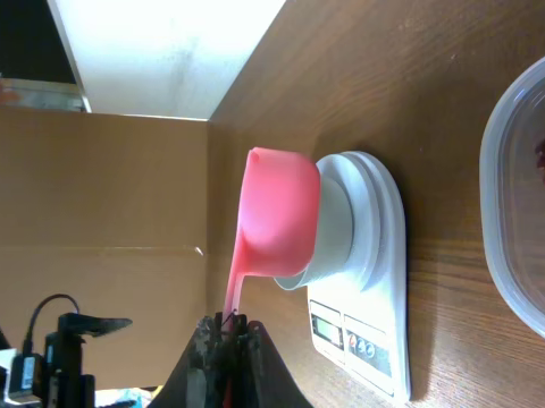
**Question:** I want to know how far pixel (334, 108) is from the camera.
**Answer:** 17.7 inches.

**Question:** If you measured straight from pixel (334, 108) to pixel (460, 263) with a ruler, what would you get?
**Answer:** 9.5 inches.

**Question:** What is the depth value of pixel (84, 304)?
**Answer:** 39.4 inches.

